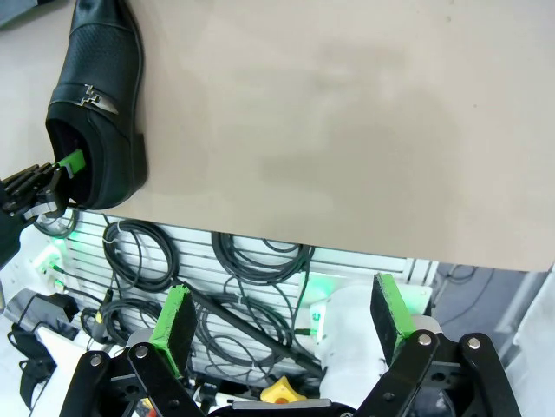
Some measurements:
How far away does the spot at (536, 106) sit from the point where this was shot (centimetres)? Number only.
23.3
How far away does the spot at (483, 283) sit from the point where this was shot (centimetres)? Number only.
133.2
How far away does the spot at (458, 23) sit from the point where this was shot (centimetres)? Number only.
22.2
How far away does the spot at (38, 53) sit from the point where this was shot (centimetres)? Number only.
31.4
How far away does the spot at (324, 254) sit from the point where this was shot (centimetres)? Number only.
53.0
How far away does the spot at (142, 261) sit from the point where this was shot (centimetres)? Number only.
63.0
